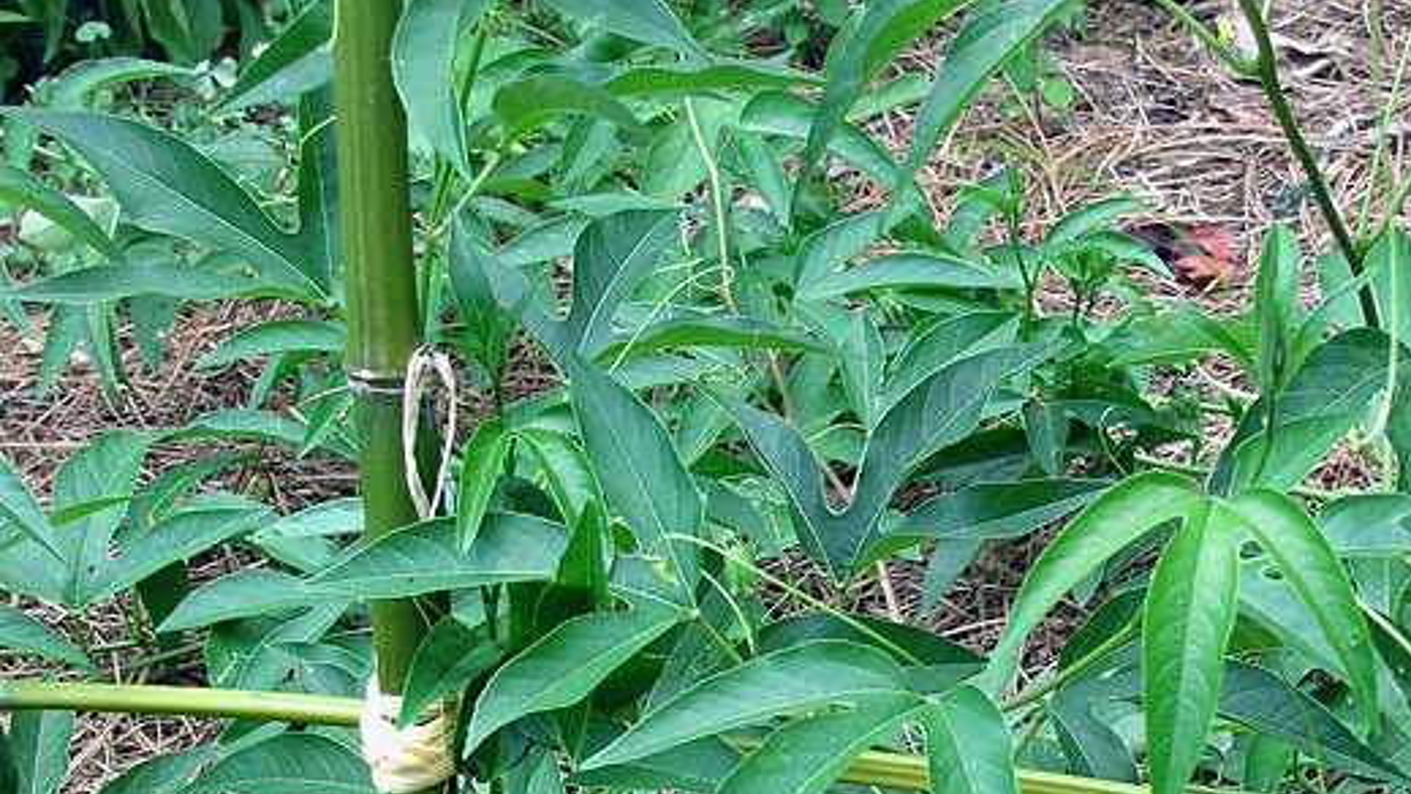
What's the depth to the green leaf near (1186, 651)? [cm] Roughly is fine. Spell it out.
Sixty-nine centimetres
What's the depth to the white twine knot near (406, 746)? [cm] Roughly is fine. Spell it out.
Eighty-five centimetres
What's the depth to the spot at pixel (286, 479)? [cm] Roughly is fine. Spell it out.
One hundred fifty-one centimetres
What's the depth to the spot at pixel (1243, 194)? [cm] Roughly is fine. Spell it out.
One hundred sixty-two centimetres
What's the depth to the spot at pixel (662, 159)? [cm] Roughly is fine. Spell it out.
One hundred twenty-five centimetres
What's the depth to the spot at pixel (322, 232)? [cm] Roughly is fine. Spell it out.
Ninety centimetres
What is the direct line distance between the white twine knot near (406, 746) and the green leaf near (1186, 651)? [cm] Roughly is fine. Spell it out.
Twenty-seven centimetres
